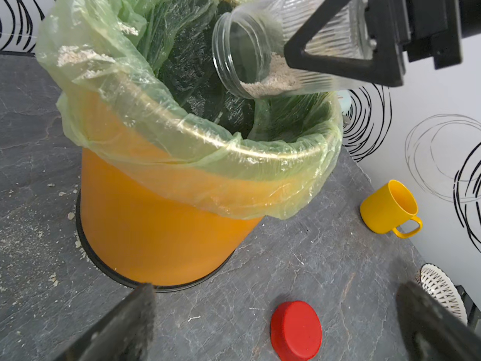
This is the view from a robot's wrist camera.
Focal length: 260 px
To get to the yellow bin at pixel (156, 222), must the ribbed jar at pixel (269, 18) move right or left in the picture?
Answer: left
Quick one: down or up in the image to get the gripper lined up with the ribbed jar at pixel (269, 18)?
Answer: up
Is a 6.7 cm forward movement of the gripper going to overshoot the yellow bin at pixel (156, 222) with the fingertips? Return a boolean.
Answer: false
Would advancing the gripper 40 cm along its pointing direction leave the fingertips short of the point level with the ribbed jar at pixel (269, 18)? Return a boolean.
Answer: false
